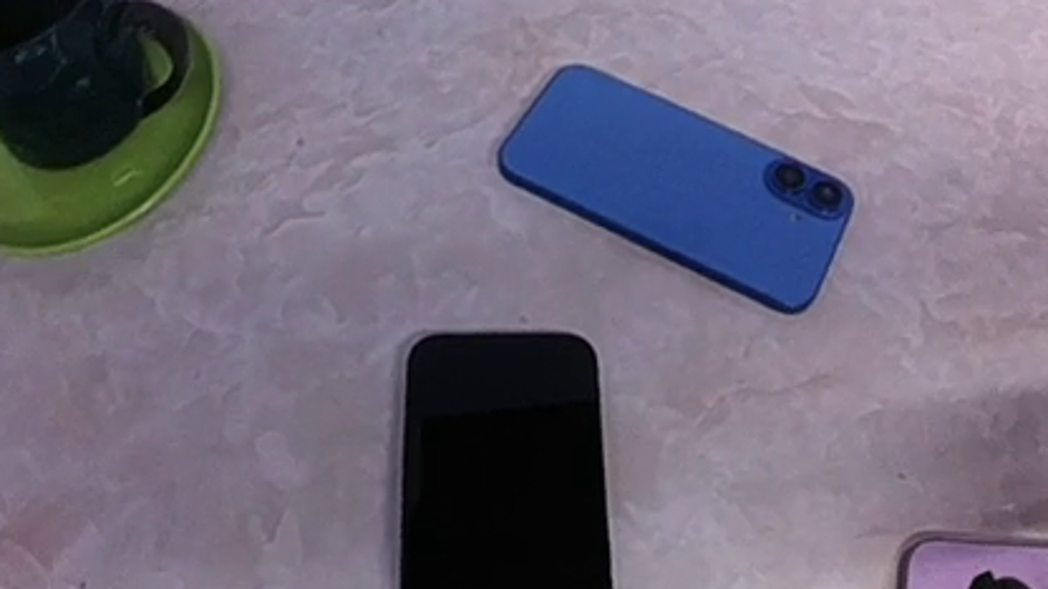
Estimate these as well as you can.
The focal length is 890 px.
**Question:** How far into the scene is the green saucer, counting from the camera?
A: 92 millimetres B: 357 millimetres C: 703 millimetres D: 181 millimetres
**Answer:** B

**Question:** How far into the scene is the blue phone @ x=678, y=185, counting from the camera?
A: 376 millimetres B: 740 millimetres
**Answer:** A

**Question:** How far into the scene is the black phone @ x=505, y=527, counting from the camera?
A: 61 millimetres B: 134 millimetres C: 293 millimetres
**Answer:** C

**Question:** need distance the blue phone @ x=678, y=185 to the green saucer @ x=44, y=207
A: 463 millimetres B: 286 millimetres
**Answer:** B

